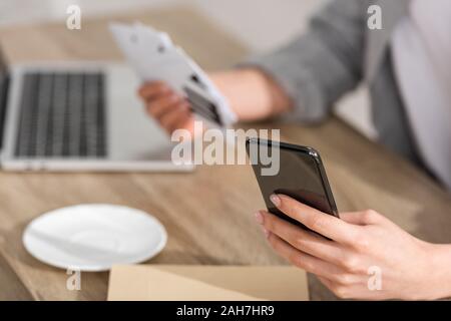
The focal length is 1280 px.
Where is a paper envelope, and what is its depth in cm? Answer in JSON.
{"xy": [206, 283], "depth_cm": 129.8}
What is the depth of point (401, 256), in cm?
118.8
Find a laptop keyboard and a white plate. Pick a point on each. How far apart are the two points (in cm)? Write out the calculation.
Laptop keyboard: at (62, 115), depth: about 159.9 cm
White plate: at (94, 237), depth: about 136.6 cm
Difference across the image: about 15.2 cm
Depth difference = 159.9 - 136.6 = 23.3 cm
Total distance = sqrt(difference across the image^2 + depth difference^2) = sqrt(15.2^2 + 23.3^2) = 27.8 cm
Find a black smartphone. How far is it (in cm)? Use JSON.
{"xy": [292, 176], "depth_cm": 118.5}
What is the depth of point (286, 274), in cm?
131.8
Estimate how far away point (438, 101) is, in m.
1.59
